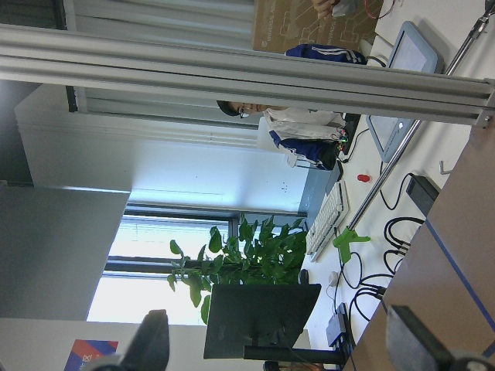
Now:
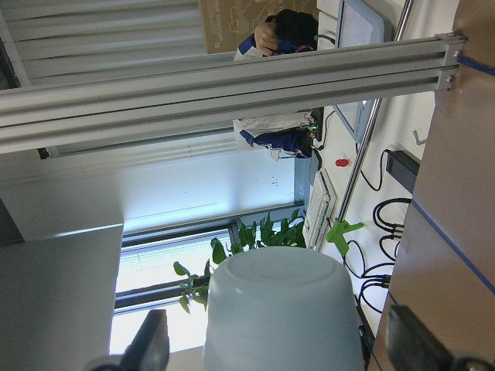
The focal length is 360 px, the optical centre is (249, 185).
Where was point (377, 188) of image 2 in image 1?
[391, 207]
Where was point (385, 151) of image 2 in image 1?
[409, 175]
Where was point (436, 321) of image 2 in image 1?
hidden
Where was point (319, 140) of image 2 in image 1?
[345, 153]
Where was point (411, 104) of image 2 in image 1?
[444, 137]
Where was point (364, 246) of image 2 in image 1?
[365, 258]
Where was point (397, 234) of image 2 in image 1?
[402, 251]
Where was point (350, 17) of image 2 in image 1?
[407, 47]
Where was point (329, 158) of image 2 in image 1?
[351, 171]
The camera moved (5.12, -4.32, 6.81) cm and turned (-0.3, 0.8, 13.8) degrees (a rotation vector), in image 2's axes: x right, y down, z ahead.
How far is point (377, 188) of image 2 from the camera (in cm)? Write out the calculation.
In image 1: (391, 207)
Lens distortion: small
Corrected for the turn = (391, 207) rotated by (0.3, -0.8, -13.8) degrees = (386, 171)
Disparity in y = 171 − 188 = -17 px
Pixels from centre = 171 − 185 = -14 px
Depth = (focal length × move down − pixels from centre × move ahead) / disparity = (360 × (-4.32) − (-14) × 6.81) / (-17) = (-1555.2 − (-95.34)) / (-17) = -1459.86 / (-17) = 85.9 cm
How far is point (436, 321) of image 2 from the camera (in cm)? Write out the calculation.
In image 1: hidden, so can't triangulate
Depth ≈ 59.4 cm
